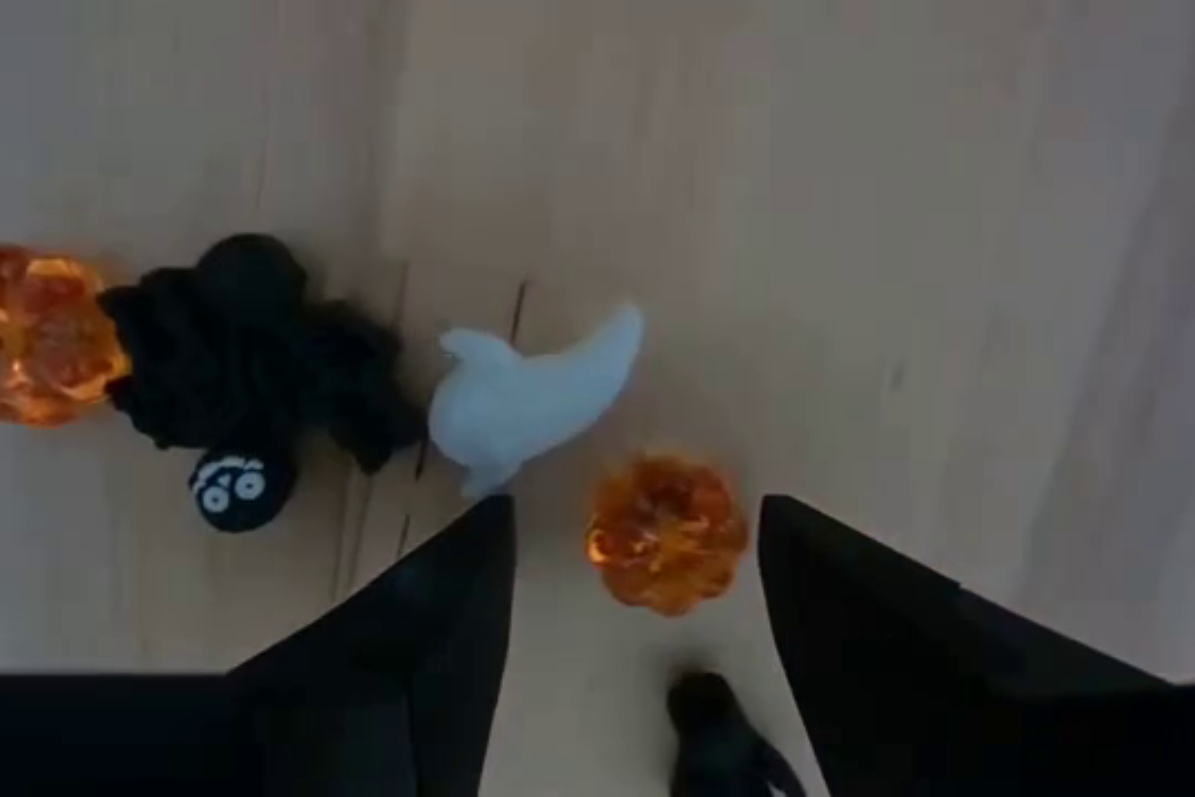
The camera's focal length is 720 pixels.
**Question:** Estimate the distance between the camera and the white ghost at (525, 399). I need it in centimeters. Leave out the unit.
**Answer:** 10.1

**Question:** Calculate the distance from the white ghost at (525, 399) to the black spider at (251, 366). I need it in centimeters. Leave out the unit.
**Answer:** 3.6

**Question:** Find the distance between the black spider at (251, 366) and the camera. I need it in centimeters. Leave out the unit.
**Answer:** 9.0

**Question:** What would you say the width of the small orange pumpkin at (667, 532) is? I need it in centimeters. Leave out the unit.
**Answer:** 2.3

